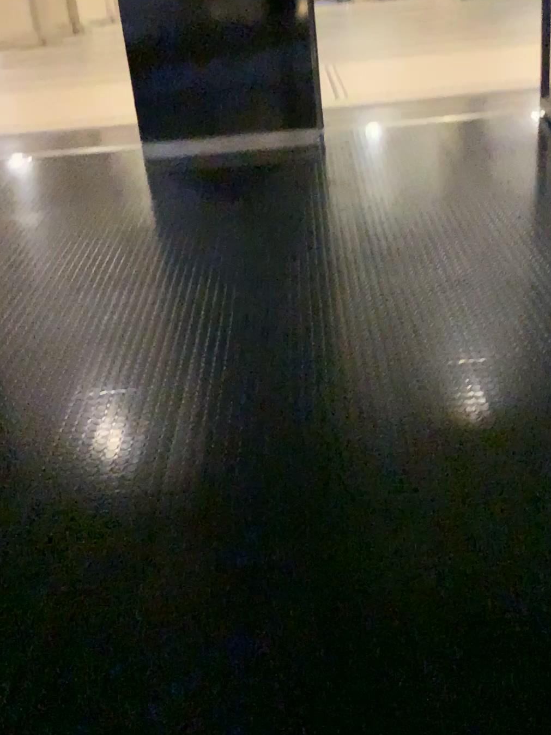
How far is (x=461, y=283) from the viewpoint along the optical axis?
3.09 metres

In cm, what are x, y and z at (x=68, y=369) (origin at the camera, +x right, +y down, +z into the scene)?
(-64, 0, 272)

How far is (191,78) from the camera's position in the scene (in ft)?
15.9

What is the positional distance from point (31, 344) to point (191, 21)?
2606mm

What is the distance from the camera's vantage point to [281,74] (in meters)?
4.77

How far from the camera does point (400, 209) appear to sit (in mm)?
3841

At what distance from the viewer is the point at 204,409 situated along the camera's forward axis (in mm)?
2450

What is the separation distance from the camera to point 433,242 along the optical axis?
11.4 ft

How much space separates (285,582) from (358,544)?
181mm

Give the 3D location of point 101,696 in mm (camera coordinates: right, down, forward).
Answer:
(-305, 576, 1591)

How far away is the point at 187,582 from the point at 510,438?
891 mm

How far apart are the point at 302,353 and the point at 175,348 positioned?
1.35ft

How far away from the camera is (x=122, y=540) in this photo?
1.99 meters

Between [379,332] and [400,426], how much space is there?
0.55m

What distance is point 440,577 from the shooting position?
1.76 m

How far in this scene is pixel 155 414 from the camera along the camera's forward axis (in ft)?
8.03

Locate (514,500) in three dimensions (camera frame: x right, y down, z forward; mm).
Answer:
(539, 298, 1968)
